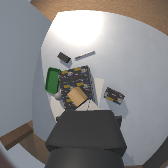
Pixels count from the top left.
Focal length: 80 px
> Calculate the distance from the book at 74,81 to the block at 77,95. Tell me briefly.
They're about 7.9 centimeters apart.
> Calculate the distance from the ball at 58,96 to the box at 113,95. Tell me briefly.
They're about 25.5 centimeters apart.
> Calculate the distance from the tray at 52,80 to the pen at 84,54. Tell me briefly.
They're about 22.0 centimeters apart.
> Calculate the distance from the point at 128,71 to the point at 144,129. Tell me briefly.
They're about 34.4 centimeters apart.
